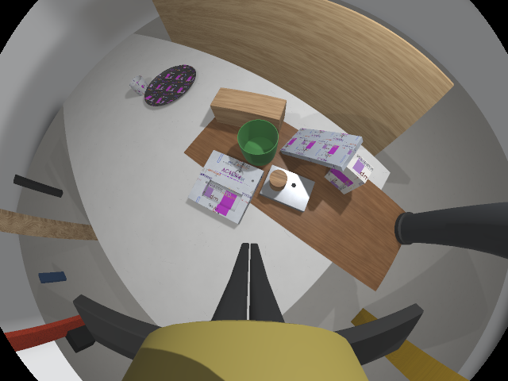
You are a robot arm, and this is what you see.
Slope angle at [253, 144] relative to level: 0 degrees
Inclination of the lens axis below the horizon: 77 degrees
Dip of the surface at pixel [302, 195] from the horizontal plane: 0 degrees
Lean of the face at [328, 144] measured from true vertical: 48 degrees
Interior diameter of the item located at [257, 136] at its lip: 8 centimetres
